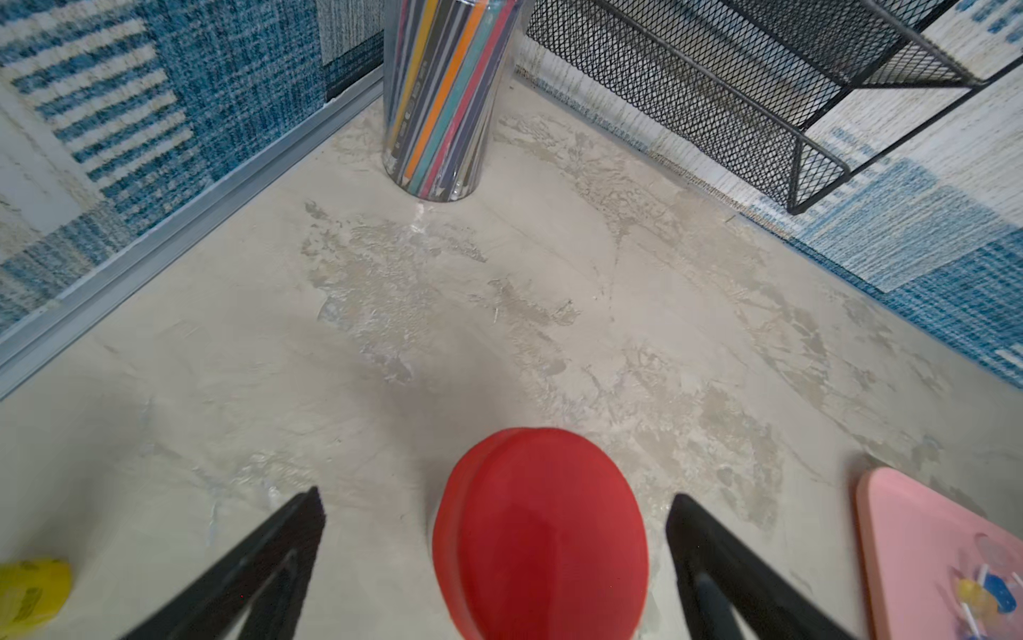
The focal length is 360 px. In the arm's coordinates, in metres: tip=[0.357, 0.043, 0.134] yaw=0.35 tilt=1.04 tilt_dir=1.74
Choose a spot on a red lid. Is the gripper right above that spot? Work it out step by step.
Red lid: pixel (539, 532)
Where the gripper would land: (482, 515)
Offset right in the picture: about 0.018 m
Offset up in the picture: about -0.003 m
Picture right, in the arm's axes = (cos(yaw), sin(yaw)) = (cos(0.35), sin(0.35)) = (0.939, 0.343)
Picture up, in the arm's axes = (-sin(yaw), cos(yaw)) = (-0.343, 0.939)
Move = offset right * picture right + offset up * picture up = 0.018 * (0.939, 0.343) + (-0.003) * (-0.343, 0.939) = (0.018, 0.003) m
New position = tip + move = (0.357, 0.043) + (0.018, 0.003) = (0.375, 0.046) m
Distance to move = sqrt(0.018^2 + 0.003^2) = 0.018 m
Lined up (within 0.02 m)? 0.018 < 0.02, so yes
